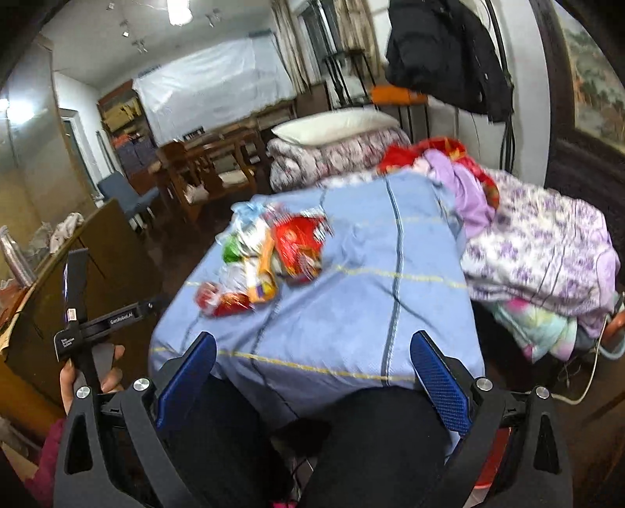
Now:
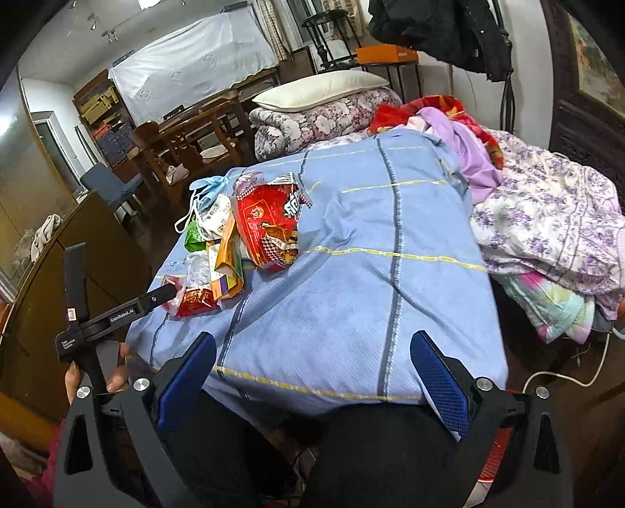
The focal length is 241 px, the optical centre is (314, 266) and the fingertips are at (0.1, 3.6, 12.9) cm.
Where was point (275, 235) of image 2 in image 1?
[306, 254]
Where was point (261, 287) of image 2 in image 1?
[292, 294]
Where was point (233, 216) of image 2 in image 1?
[271, 237]
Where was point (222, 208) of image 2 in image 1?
[259, 229]
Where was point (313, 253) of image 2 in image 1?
[333, 271]
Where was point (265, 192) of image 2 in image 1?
[298, 220]
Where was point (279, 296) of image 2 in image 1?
[305, 302]
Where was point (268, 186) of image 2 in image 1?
[303, 216]
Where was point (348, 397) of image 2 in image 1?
[358, 377]
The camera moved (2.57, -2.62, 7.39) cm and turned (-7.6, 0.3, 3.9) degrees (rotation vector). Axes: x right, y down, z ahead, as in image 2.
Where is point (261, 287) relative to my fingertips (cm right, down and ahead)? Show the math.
Match in image 1: (292, 294)
Lens distortion: small
Without the rotation = (292, 294) rotated by (7.6, -0.3, -3.9) degrees = (292, 263)
Shift in x = 292 - 261 = 31 px
Pixels from centre = 292 - 314 = -22 px
Depth = (focal length * move right - pixels from centre * move ahead) / shift = (241 * 2.57 - (-22) * 7.39) / 31 = (619.37 - (-162.58)) / 31 = 781.95 / 31 = 25.2 cm
Right of the camera = (x - centre x) * depth / focal length = (261 - 314) * 25.2 / 241 = -5.5 cm
Down from the camera = (y - centre y) * depth / focal length = (287 - 266) * 25.2 / 241 = 2.2 cm
From the fingertips = (right, down, depth) - fingertips = (-5.5, 2.2, 25.2) - (0.1, 3.6, 12.9) = (-5.6, -1.4, 12.3) cm
If I closed now, would that point be between the fingertips? no
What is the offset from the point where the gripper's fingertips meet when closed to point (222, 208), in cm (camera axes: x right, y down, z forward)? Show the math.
Match in image 1: (259, 229)
Lens distortion: too large to triangulate
Depth by eye ~ 29.6 cm
Right of the camera ~ -12.2 cm
Down from the camera ~ -7.7 cm
From the fingertips = (right, down, depth) - fingertips = (-12.2, -7.7, 29.6) - (0.1, 3.6, 12.9) = (-12.3, -11.3, 16.7) cm
If I closed now, would that point be between the fingertips? no
